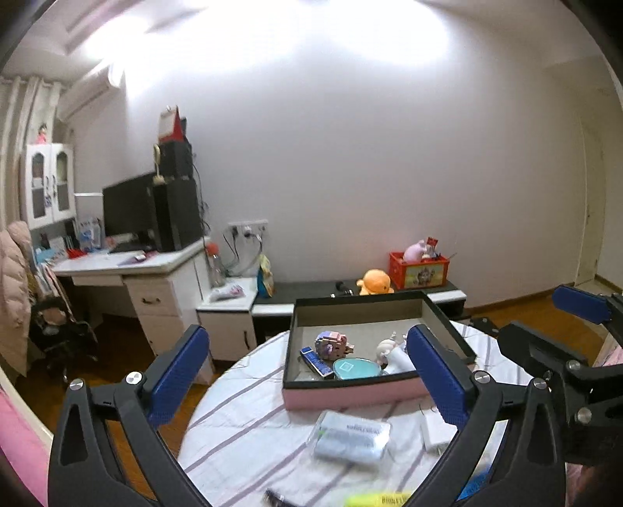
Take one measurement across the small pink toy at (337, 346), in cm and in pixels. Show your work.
Physical size: about 6.2 cm
Edges: (314, 346), (353, 346)
Size in pixels = 353 - 314 = 39 px
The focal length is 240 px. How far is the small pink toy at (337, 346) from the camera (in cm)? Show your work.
Distance from the camera = focal length * physical size / size in pixels = 240 * 6.2 / 39 = 38.2 cm
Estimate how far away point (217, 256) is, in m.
1.339
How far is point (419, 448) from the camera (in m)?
0.192
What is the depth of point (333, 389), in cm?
26.7
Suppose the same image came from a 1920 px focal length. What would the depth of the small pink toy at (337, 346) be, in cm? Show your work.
Distance from the camera = focal length * physical size / size in pixels = 1920 * 6.2 / 39 = 305.2 cm
